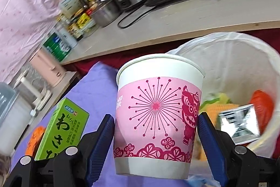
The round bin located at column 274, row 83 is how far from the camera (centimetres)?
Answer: Approx. 22.4 cm
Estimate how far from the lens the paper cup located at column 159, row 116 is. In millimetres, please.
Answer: Approx. 101 mm
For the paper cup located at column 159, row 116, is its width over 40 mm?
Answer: Yes
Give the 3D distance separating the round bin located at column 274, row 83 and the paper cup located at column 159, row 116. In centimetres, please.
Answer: Approx. 22.7 cm
